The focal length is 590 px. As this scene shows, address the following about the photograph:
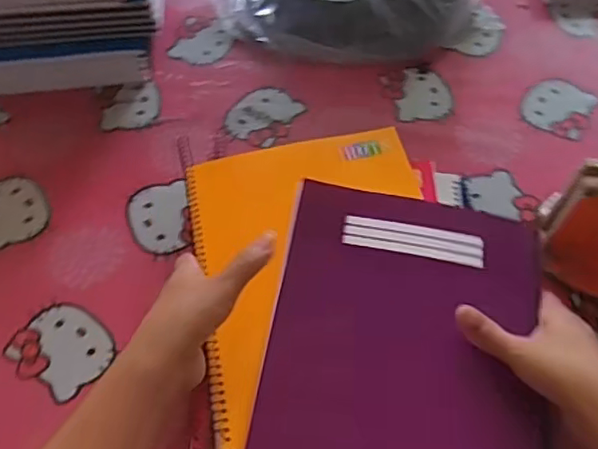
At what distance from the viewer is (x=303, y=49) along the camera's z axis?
66.4 centimetres

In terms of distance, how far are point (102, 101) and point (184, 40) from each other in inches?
5.05

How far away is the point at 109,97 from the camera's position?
639 mm

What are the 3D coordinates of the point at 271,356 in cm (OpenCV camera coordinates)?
(-2.1, 9.6, 44.1)

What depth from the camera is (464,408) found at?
42.1cm

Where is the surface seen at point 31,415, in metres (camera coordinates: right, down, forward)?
(-0.212, 0.150, 0.475)

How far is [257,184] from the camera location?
513mm

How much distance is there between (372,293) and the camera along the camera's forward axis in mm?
461

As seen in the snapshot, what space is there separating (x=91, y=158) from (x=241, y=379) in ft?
0.98

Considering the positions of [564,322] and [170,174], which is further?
[170,174]

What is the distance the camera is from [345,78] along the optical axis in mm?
657

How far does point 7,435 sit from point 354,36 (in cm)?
50.7

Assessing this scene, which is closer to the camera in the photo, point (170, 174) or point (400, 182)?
point (400, 182)

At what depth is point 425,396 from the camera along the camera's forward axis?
42.7 centimetres

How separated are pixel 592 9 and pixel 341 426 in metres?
0.60

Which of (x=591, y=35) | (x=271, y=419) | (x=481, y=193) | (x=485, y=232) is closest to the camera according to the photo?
(x=271, y=419)

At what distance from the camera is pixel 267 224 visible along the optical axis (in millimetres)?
496

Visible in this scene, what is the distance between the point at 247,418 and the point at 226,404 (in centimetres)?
1.8

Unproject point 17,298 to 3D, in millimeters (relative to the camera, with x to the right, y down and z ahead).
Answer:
(-250, 64, 523)

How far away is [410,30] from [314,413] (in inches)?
16.58

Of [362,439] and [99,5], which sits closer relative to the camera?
[362,439]

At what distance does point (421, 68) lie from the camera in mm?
667

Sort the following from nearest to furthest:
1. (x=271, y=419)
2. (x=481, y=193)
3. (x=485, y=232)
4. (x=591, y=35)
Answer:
(x=271, y=419)
(x=485, y=232)
(x=481, y=193)
(x=591, y=35)
